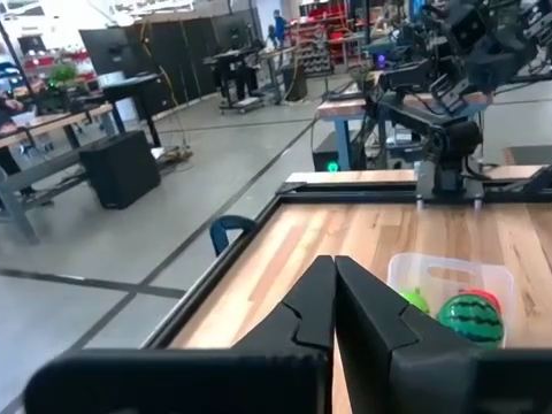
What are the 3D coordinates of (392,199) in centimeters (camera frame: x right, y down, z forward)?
(24.4, -1.6, 76.2)

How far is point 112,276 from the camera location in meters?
2.484

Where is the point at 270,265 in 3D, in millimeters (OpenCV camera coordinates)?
(-8, 101, 653)

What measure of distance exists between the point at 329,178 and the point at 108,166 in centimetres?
295.7

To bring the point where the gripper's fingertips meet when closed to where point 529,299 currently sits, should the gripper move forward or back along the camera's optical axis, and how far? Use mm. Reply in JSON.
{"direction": "forward", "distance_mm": 342}

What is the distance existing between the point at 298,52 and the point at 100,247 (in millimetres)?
4158

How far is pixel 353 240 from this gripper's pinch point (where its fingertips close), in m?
0.574

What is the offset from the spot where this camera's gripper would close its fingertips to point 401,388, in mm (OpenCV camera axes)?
(0, 7, -54)

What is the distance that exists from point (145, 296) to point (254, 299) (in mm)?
1801

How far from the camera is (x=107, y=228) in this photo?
322.3cm

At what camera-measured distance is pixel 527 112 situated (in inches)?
149.33

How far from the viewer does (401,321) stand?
0.066m

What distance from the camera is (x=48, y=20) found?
408.7cm

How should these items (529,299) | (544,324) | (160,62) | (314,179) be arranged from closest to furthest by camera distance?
(544,324)
(529,299)
(314,179)
(160,62)

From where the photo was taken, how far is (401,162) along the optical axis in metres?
2.496

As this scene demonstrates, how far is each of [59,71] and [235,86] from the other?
9.802ft

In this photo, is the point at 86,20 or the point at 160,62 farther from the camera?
the point at 160,62

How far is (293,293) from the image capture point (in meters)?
0.079

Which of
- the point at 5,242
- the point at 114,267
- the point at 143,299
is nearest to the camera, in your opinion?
the point at 143,299

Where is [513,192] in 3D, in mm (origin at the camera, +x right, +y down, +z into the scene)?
(446, -27, 662)

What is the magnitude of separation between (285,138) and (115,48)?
2047mm

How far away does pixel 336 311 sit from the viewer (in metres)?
0.088

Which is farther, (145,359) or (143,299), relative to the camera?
(143,299)

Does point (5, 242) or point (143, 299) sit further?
point (5, 242)

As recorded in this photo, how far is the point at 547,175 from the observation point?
0.631m

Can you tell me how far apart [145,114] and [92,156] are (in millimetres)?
1093

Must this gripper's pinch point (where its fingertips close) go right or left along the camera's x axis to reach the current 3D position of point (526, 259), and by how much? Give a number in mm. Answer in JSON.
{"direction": "right", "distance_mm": 352}
